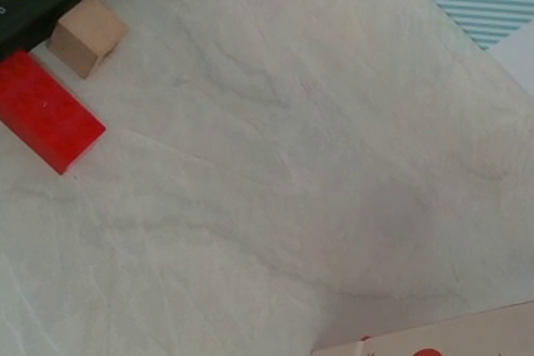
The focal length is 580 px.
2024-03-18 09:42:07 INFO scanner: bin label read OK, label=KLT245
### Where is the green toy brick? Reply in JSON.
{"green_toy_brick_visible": false, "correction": "the toy brick is red", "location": "upper left"}

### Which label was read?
KLT245

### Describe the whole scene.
A pale, grey-veined surface fills most of the view and is mostly empty. A red toy brick, a small wooden block and part of a dark object sit at the upper left. A blue-and-white striped area shows at the top right, and a pale item with red markings is partly visible at the bottom right.

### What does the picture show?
A pale marbled surface with a few objects around its edges, including a red toy brick and a small wooden block.

